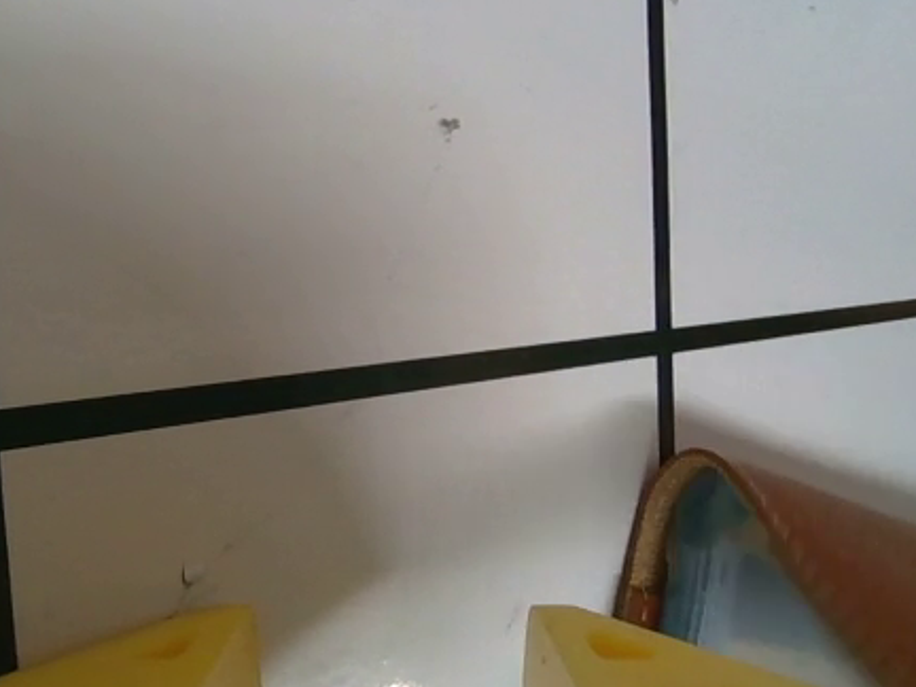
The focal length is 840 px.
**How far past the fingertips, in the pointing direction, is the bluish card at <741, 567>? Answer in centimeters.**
About 2.9 cm

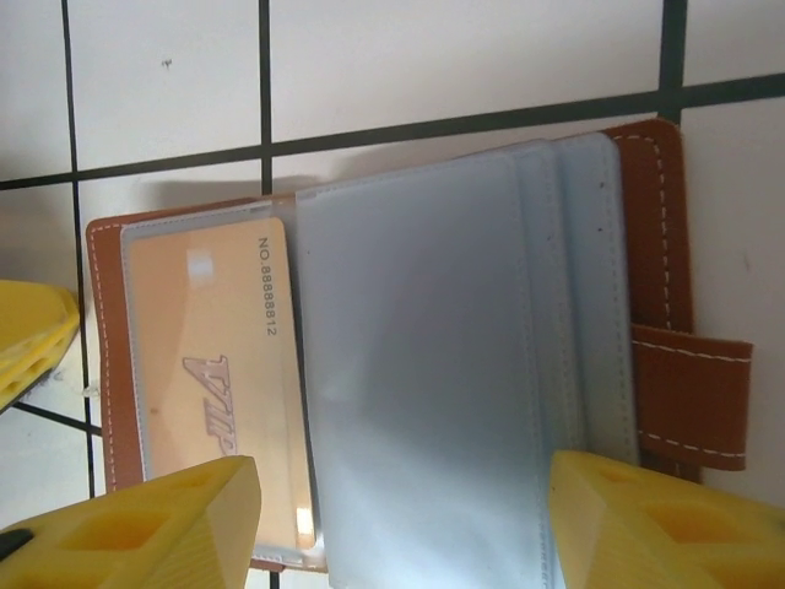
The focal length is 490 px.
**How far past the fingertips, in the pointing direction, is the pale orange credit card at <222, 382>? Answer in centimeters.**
About 3.8 cm

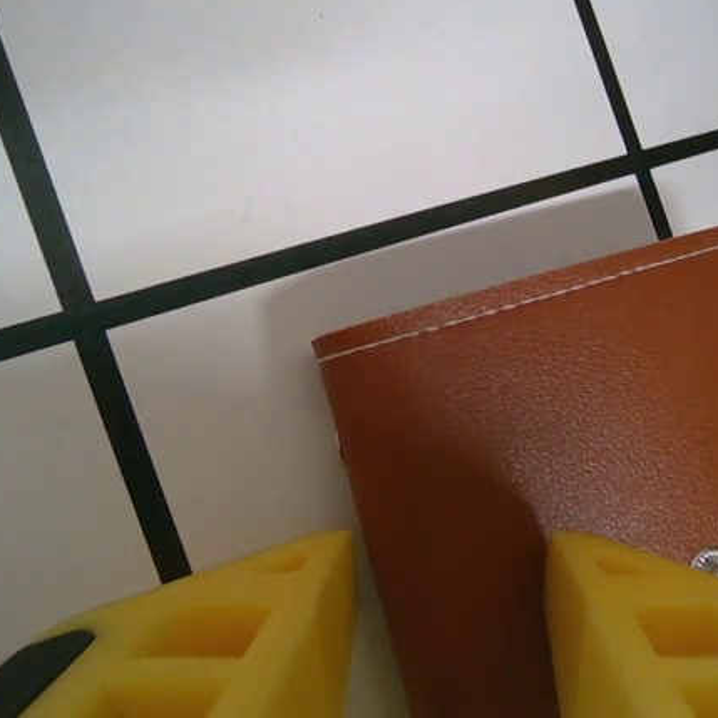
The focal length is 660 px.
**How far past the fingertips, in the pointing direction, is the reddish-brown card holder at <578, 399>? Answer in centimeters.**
About 1.4 cm

